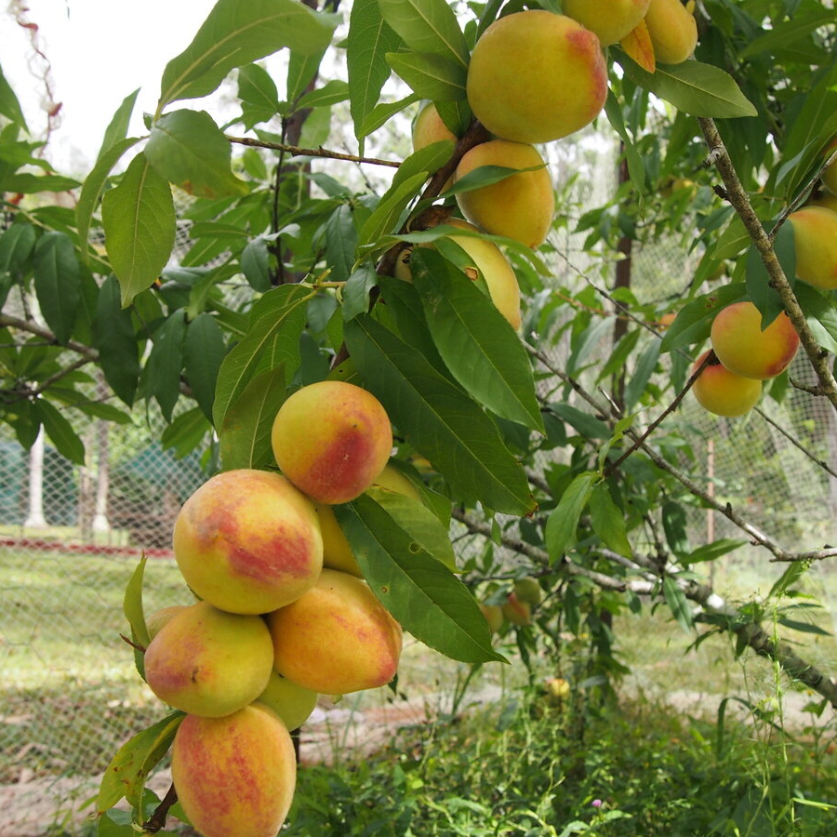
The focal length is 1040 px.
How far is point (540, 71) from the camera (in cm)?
43.9
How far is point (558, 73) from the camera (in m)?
0.443
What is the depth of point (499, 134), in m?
0.468
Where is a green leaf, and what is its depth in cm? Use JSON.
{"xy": [438, 419], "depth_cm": 46.1}
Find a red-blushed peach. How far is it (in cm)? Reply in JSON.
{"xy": [247, 541], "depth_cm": 39.0}
